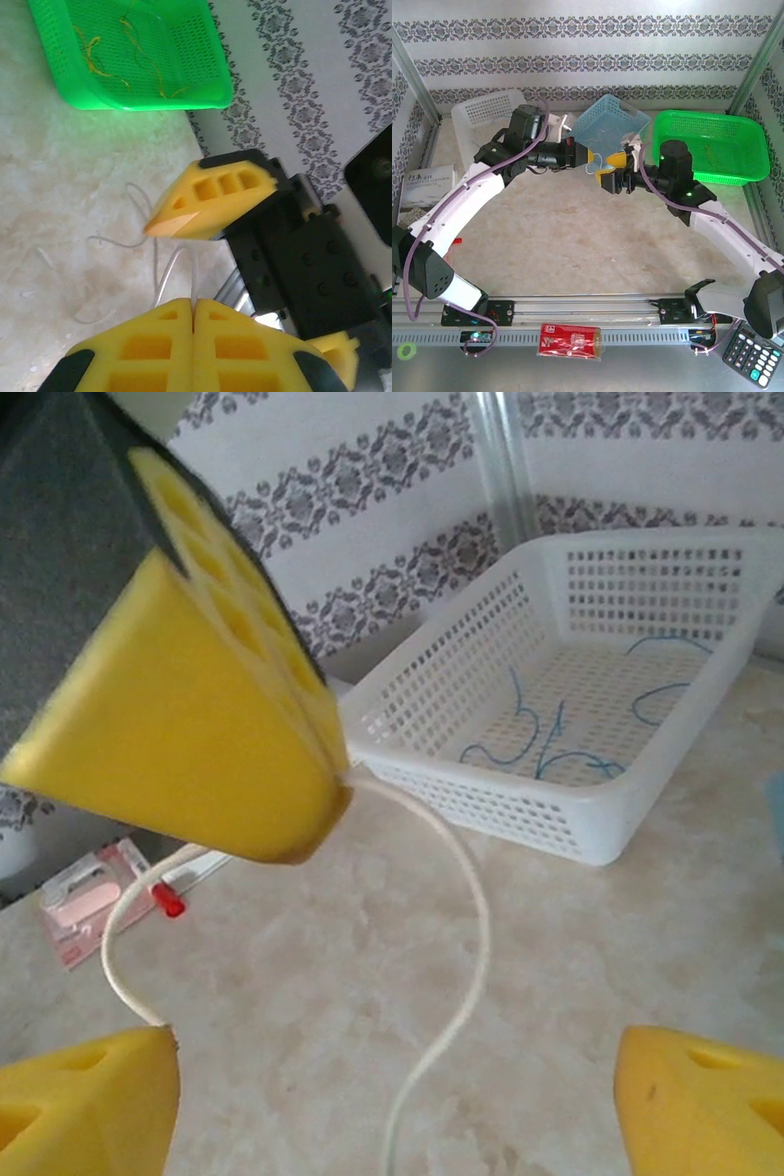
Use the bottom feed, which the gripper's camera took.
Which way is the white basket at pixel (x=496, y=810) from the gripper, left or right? Easy: right.
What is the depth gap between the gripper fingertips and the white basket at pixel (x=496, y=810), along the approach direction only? Close to 13.8in.
